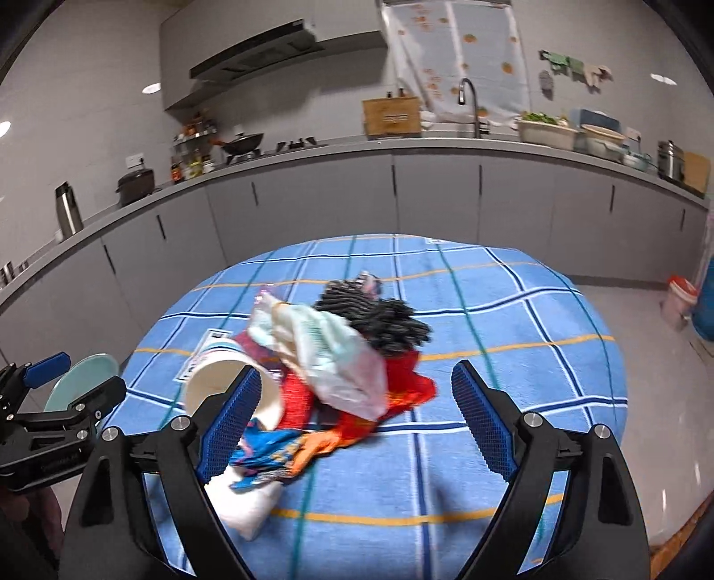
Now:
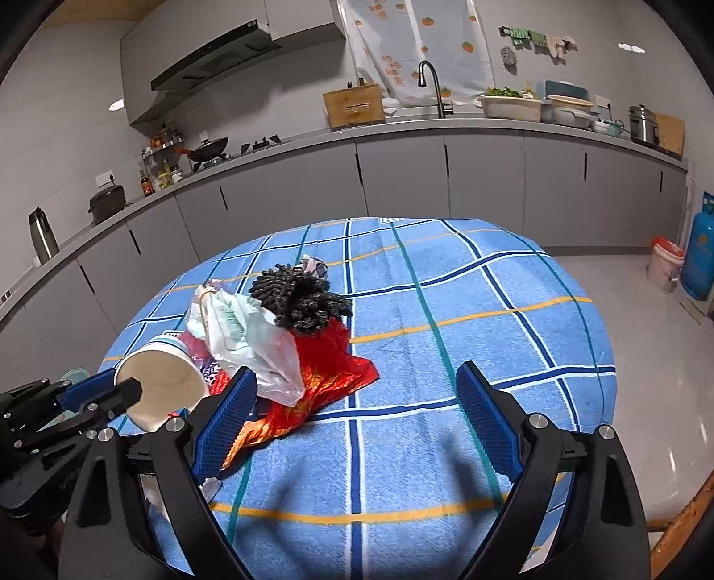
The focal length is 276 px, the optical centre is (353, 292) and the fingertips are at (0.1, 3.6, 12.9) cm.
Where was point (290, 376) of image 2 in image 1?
[374, 393]
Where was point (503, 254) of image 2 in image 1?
[543, 289]
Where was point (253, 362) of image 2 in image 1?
[337, 377]
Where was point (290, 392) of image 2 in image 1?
[373, 408]
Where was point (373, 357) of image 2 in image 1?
[430, 376]
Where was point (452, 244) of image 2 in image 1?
[498, 274]
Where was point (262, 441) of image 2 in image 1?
[330, 450]
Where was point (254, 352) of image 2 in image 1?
[339, 369]
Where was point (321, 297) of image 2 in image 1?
[411, 325]
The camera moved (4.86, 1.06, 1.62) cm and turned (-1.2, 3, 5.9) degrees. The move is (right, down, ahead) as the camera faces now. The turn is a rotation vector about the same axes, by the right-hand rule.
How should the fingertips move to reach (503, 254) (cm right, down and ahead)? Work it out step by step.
Same point in image 1: (543, 289)
Lens distortion: too large to triangulate
Estimated depth ~ 28.5 cm
Right of the camera ~ 17.5 cm
Down from the camera ~ -4.5 cm
From the fingertips = (right, down, depth) - fingertips = (17.5, -4.5, 28.5) - (0.1, 3.6, 12.9) = (17.4, -8.1, 15.6) cm
Between the fingers? no
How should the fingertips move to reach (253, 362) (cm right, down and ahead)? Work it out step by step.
Same point in image 1: (337, 377)
Lens distortion: too large to triangulate
Estimated depth ~ 15.2 cm
Right of the camera ~ -5.9 cm
Down from the camera ~ 4.1 cm
From the fingertips = (right, down, depth) - fingertips = (-5.9, 4.1, 15.2) - (0.1, 3.6, 12.9) = (-6.0, 0.5, 2.3) cm
Between the fingers? no
